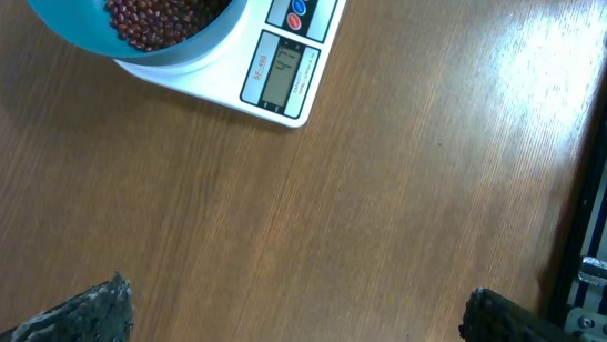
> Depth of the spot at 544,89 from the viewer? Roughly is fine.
The spot at 544,89 appears at a camera distance of 338 mm.
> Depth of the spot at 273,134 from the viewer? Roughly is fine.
The spot at 273,134 appears at a camera distance of 337 mm.
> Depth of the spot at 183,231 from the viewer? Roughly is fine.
The spot at 183,231 appears at a camera distance of 330 mm.
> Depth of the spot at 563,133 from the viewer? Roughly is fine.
The spot at 563,133 appears at a camera distance of 334 mm.
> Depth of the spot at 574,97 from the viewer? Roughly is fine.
The spot at 574,97 appears at a camera distance of 337 mm.
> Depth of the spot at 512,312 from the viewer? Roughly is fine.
The spot at 512,312 appears at a camera distance of 79 mm.
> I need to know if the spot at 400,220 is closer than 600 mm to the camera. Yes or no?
Yes
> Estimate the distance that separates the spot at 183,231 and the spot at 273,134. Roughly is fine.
The distance of the spot at 183,231 from the spot at 273,134 is about 122 mm.
